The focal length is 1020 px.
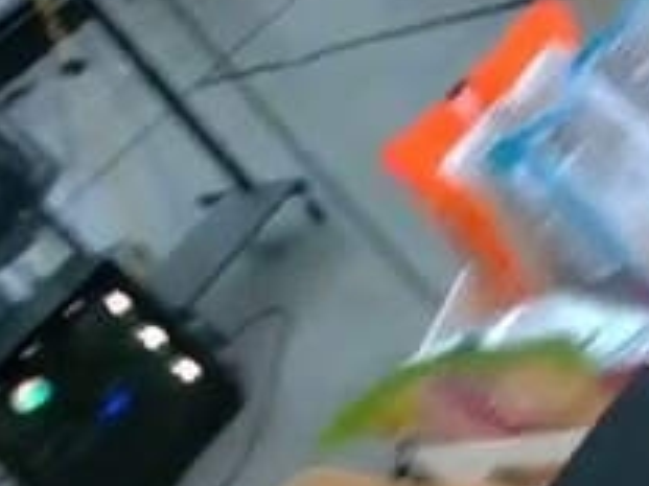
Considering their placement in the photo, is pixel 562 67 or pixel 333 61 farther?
pixel 333 61

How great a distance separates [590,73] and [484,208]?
0.062 m

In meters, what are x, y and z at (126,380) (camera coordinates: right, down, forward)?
(-0.424, 0.309, 2.464)

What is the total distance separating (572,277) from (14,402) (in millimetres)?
2159

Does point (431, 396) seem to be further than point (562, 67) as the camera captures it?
No

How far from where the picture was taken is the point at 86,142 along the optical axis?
12.825 feet

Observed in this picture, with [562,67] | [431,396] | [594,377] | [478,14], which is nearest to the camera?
[594,377]

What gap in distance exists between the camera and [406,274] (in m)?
2.517

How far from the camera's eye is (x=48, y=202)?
126.00 inches

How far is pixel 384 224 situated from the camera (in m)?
2.817

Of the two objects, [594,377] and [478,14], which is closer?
[594,377]

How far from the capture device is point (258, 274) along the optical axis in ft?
10.101

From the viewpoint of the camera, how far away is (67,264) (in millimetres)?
2546

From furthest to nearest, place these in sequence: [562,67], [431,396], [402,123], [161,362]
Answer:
[402,123]
[161,362]
[562,67]
[431,396]

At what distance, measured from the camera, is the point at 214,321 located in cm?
302.9

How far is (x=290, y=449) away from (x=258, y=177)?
1.437 m

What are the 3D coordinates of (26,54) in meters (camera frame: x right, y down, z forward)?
(-0.722, -0.476, 2.794)

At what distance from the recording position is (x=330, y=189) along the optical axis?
3242 mm

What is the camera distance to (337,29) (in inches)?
180.34

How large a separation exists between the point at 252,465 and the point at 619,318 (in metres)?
2.091

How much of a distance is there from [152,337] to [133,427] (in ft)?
0.680

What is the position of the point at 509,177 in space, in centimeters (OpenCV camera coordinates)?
(6.1, -2.2, 33.2)

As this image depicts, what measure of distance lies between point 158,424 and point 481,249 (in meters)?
2.199
